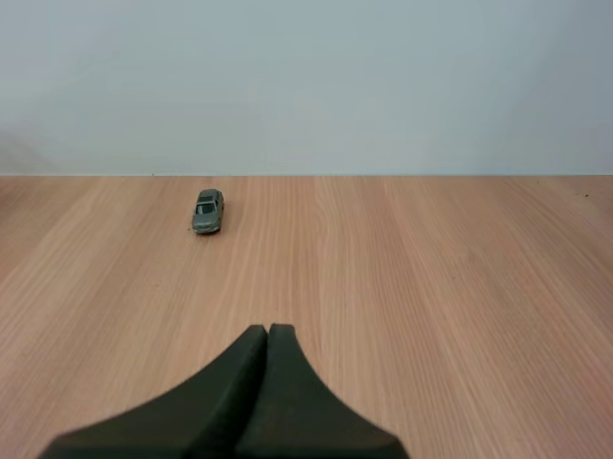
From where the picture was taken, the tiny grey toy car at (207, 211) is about 383 millimetres away.
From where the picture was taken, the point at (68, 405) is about 232 millimetres away.
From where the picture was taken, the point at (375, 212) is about 417 millimetres away.
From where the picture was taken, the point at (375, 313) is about 294 millimetres away.
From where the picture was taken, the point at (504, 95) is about 432 millimetres away.
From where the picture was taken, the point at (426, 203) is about 431 millimetres away.
